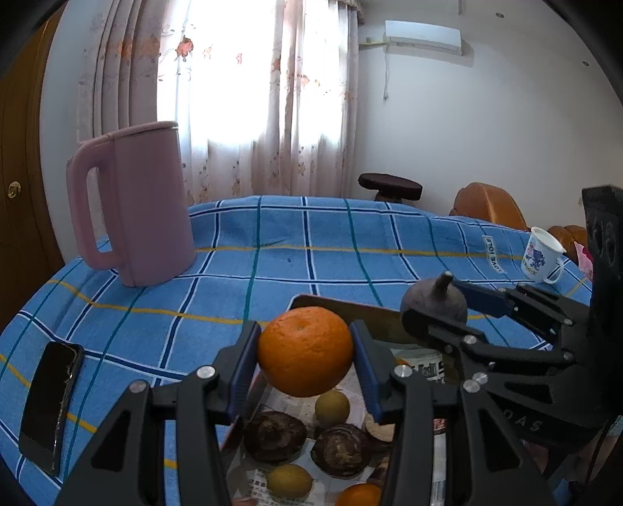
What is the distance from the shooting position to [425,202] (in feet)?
7.33

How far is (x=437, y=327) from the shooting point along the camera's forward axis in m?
0.12

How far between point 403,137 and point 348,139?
0.59 m

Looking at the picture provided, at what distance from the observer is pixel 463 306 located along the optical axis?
127 millimetres

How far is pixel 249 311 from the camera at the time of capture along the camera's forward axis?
0.825ft

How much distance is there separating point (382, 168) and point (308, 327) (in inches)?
101.93

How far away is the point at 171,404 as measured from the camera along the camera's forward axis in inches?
2.44

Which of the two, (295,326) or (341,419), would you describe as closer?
(295,326)

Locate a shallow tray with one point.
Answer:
(331, 306)

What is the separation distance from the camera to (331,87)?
1618 mm

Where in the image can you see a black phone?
(51, 405)

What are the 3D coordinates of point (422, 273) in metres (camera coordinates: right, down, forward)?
(0.181, 0.012, 0.334)

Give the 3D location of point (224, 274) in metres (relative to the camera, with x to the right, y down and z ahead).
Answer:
(-0.109, 0.011, 0.312)

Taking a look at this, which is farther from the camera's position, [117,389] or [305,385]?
[117,389]

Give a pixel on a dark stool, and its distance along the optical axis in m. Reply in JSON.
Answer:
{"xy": [389, 187], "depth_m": 1.872}

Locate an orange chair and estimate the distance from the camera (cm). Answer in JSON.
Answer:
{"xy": [487, 206], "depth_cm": 107.3}

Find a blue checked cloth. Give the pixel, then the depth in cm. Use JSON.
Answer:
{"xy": [312, 253], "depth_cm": 36.2}

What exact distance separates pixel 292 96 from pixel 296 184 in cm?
63.1

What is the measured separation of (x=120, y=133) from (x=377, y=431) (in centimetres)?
36.7

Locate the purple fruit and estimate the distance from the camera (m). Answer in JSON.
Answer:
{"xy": [434, 300], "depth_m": 0.127}

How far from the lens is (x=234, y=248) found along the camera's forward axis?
37.0cm

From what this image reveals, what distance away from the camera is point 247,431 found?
12.3 cm
